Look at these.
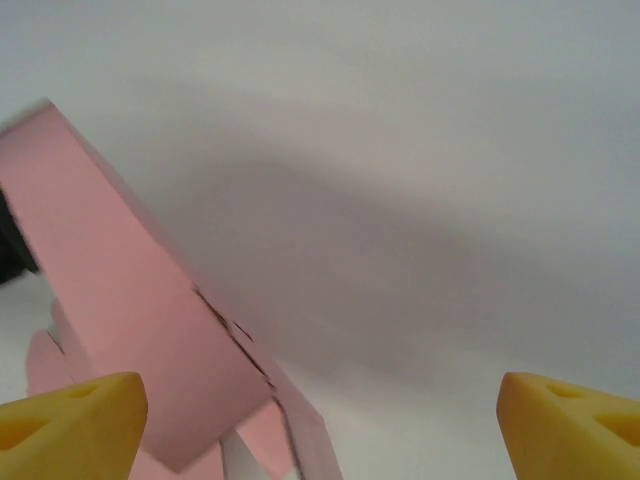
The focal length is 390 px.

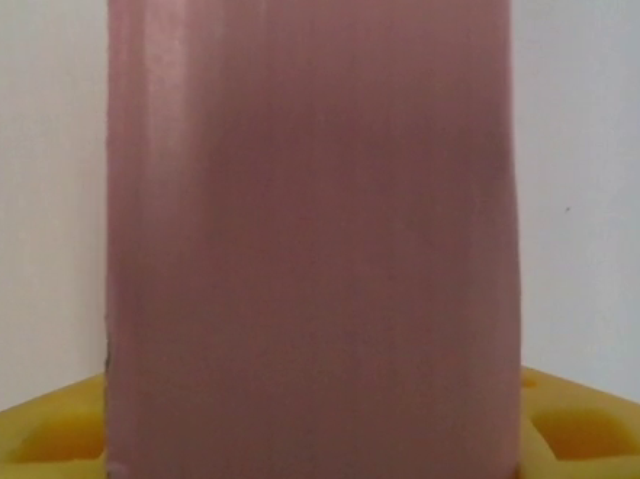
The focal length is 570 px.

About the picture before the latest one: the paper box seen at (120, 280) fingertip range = 89 millimetres
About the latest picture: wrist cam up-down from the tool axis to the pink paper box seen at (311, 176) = Up by 48 millimetres
